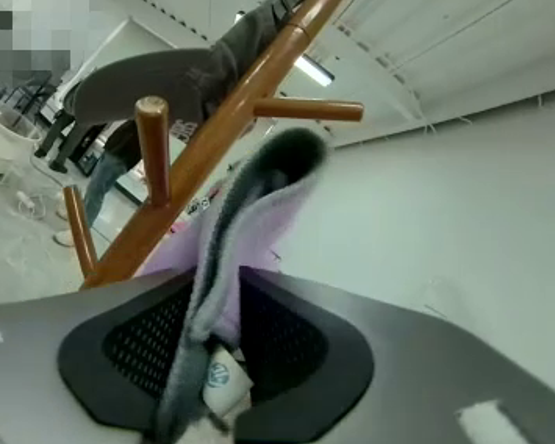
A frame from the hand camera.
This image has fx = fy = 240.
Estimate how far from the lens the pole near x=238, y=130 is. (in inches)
7.2 inches.
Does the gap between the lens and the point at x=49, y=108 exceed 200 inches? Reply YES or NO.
NO.
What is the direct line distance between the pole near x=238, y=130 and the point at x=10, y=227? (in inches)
70.9 inches.
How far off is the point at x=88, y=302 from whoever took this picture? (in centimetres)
6.5 centimetres.
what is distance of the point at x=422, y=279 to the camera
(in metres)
1.530 metres.
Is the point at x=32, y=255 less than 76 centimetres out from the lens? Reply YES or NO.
NO.
